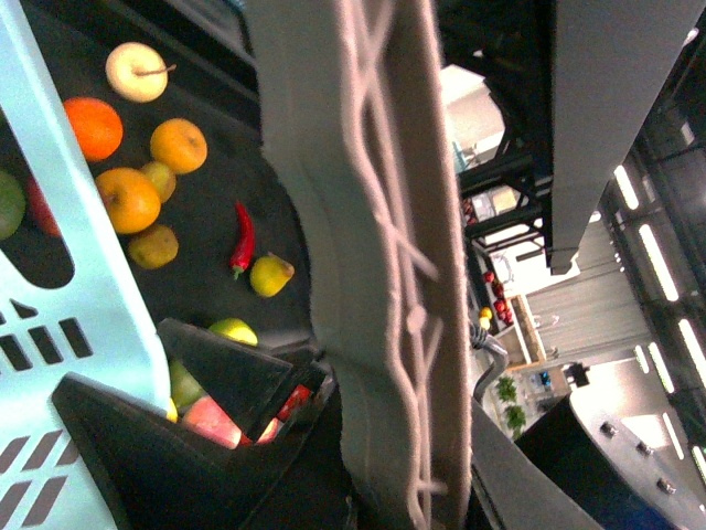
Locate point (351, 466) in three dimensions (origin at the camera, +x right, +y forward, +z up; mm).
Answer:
(0, 63, -28)

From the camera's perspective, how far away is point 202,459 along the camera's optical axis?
10.5 centimetres

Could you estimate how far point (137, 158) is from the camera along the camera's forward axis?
0.646 meters

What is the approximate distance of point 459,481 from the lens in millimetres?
65

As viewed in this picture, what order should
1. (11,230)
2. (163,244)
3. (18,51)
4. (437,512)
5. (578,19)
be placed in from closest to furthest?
1. (437,512)
2. (18,51)
3. (578,19)
4. (11,230)
5. (163,244)

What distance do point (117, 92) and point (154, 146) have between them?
0.310 ft

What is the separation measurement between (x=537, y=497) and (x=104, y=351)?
20.7 centimetres

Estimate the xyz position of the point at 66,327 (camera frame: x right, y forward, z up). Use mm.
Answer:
(-139, 212, -28)

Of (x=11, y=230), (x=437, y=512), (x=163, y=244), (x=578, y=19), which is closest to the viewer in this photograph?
(x=437, y=512)

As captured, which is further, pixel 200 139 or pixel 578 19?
pixel 200 139

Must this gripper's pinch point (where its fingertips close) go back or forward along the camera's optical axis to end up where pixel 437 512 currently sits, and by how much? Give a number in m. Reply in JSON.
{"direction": "back", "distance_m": 0.035}

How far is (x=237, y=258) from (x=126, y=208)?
9.80 inches

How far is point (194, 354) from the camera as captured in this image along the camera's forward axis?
202 millimetres

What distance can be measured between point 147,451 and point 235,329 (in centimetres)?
53.0

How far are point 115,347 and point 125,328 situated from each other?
0.037 ft

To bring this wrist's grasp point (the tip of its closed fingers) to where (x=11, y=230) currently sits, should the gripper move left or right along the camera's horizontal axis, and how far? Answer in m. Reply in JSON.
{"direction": "left", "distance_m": 0.339}

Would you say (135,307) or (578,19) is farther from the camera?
(578,19)

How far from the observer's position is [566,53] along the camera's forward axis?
35.1 centimetres

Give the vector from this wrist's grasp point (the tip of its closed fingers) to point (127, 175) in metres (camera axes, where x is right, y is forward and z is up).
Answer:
(-0.289, 0.441, 0.139)

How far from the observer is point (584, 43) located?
1.112 ft

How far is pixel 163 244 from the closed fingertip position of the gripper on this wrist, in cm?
55.5

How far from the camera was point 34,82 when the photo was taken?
6.97 inches

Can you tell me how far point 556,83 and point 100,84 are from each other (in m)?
0.601

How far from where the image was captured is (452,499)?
6.6cm

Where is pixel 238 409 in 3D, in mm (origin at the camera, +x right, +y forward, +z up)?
(-44, 169, -54)

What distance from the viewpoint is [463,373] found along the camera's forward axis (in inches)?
2.44

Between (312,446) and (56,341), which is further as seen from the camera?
(56,341)
